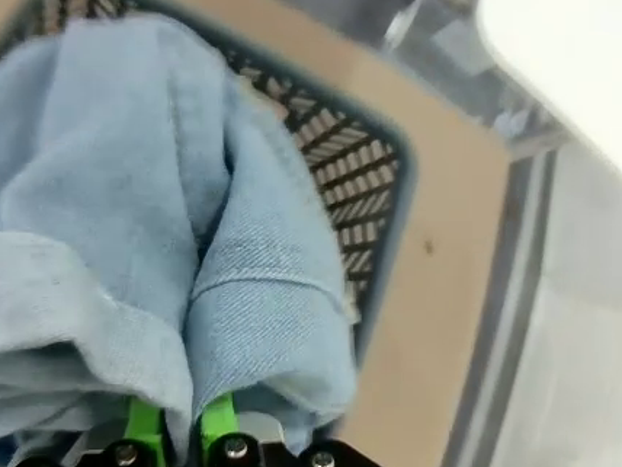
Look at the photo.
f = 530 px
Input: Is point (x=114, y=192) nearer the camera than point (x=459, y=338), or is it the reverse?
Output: point (x=114, y=192)
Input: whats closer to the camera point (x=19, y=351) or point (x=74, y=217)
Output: point (x=19, y=351)
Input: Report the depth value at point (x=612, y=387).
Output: 121.7 cm
